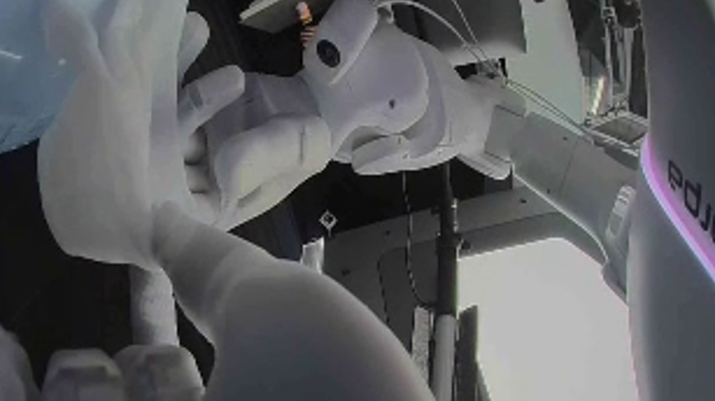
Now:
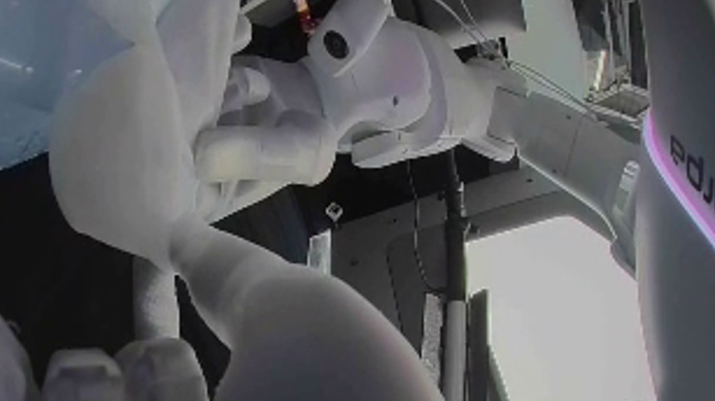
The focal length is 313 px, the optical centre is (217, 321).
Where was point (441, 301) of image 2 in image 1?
[431, 315]
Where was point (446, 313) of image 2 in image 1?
[435, 327]
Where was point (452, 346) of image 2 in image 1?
[441, 360]
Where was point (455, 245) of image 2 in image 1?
[447, 261]
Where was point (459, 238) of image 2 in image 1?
[452, 254]
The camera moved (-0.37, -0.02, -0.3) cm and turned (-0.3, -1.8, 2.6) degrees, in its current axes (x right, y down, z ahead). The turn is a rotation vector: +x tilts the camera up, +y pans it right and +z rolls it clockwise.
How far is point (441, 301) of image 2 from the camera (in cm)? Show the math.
Match in image 1: (431, 315)
Lens distortion: too large to triangulate
Depth by eye ≈ 52.8 cm
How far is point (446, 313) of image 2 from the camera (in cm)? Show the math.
Match in image 1: (435, 327)
Lens distortion: too large to triangulate
Depth by eye ≈ 51.2 cm
